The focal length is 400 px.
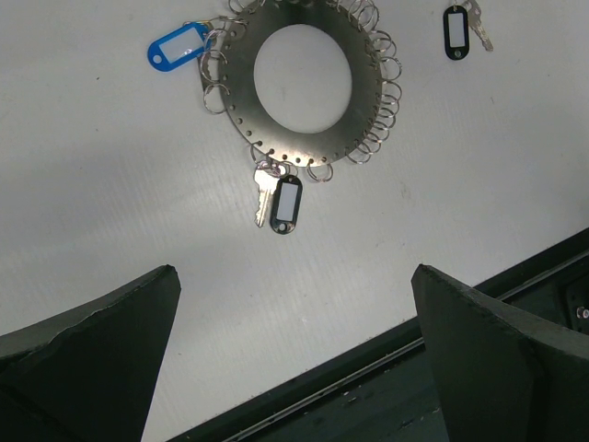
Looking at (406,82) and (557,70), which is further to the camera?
(557,70)

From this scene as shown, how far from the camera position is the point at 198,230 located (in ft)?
1.015

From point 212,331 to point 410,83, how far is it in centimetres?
27.4

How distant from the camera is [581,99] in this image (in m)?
0.420

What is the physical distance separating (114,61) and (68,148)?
70 mm

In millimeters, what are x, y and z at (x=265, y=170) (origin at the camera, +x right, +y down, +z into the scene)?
(-23, -40, 321)

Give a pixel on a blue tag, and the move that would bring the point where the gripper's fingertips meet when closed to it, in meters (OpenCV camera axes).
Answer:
(179, 44), offset (-0.085, -0.149, 0.145)

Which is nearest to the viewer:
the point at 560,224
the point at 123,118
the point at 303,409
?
the point at 123,118

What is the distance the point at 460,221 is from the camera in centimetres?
38.3

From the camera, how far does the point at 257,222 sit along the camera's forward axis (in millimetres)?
322

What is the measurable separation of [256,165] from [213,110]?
0.171ft

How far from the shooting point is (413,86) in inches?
14.05

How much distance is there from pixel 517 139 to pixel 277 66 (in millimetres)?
255

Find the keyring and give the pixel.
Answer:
[304, 143]

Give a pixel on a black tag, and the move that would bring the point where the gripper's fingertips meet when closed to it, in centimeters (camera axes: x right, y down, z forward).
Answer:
[283,203], offset (-1.0, -3.5, 17.7)

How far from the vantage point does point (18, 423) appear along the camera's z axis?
0.216 ft

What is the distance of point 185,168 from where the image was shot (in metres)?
0.303

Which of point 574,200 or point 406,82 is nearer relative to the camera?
point 406,82

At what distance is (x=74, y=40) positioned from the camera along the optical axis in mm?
275

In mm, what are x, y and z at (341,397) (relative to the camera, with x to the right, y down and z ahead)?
(43, 161, 361)
